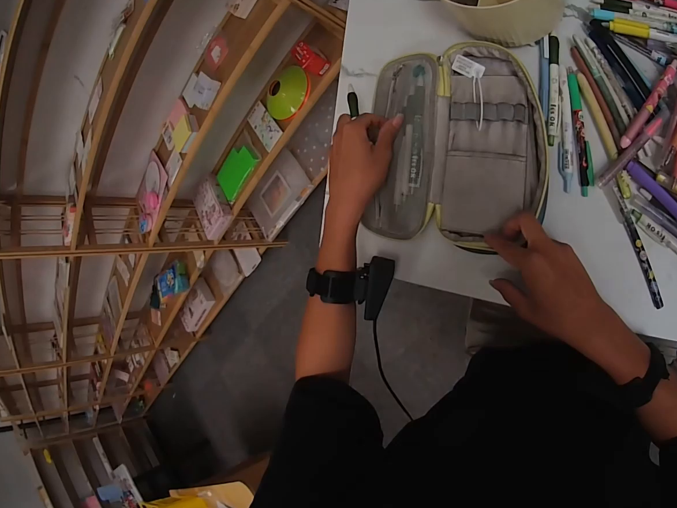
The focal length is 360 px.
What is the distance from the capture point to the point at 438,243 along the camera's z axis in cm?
40.8

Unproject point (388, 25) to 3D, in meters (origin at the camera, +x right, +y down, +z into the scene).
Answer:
(0.070, -0.315, 0.416)

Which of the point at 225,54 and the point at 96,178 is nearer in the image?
the point at 225,54

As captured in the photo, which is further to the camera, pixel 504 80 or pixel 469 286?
pixel 469 286

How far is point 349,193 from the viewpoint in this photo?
0.362 m

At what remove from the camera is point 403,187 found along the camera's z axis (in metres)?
0.396

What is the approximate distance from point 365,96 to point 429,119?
12.0 centimetres

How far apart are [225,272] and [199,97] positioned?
997 millimetres

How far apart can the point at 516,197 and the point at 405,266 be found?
6.42 inches

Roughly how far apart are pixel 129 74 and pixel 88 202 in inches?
18.47

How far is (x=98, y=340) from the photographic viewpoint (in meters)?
1.599

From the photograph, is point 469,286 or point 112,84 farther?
point 112,84

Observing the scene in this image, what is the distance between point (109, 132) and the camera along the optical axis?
85.3cm

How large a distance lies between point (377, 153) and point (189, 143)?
0.679 metres

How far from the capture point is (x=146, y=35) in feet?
2.256

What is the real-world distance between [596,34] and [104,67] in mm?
977

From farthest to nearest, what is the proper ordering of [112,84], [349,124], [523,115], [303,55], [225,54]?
[303,55]
[225,54]
[112,84]
[349,124]
[523,115]

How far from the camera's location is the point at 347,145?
1.198ft

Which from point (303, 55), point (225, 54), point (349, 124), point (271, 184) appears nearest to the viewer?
point (349, 124)

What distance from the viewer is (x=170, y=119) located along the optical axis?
93.1 centimetres

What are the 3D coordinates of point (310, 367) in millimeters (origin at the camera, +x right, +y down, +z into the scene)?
(-31, 125, 378)

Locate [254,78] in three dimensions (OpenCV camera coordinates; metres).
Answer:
(-0.280, -0.578, 1.048)

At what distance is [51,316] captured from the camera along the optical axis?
4.012ft
